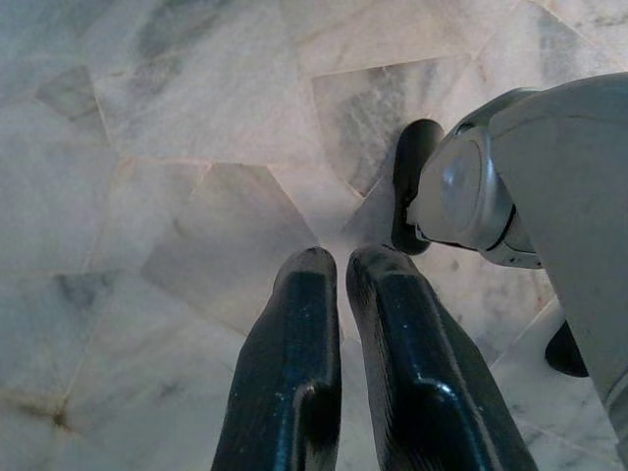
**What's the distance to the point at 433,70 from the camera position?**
That's 59.0 cm.

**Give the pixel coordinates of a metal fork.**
I'd need a view that shows the metal fork, and this one doesn't.

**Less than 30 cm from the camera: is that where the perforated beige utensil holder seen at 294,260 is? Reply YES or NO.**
I don't see a perforated beige utensil holder.

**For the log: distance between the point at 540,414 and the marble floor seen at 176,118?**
roughly 75.2 cm

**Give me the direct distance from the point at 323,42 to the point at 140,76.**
Approximately 28.9 cm.

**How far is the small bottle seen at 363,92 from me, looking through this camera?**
No small bottle in view, so I can't say.

